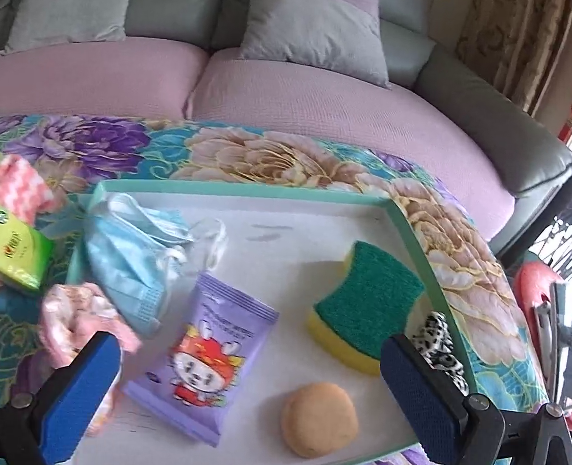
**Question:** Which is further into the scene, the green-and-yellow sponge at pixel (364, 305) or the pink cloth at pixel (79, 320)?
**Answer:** It would be the green-and-yellow sponge.

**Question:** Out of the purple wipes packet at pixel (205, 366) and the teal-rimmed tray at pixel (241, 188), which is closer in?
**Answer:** I'd say the purple wipes packet.

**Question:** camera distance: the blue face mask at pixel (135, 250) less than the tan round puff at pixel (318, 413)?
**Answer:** No.

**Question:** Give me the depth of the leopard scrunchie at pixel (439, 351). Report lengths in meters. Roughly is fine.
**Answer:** 0.21m.

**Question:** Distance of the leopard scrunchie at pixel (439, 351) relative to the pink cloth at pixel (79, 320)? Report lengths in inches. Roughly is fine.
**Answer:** Estimated: 10in.

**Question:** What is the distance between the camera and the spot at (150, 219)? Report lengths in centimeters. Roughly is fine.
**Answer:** Approximately 20cm.

